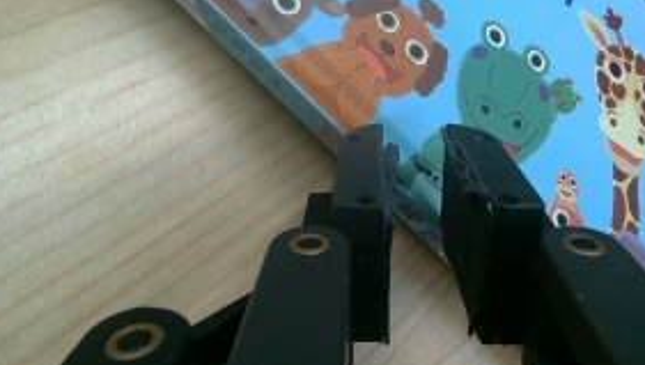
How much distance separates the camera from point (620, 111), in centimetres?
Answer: 13.9
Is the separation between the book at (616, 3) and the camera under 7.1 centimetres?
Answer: no
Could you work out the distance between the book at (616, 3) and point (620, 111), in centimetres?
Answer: 3.8
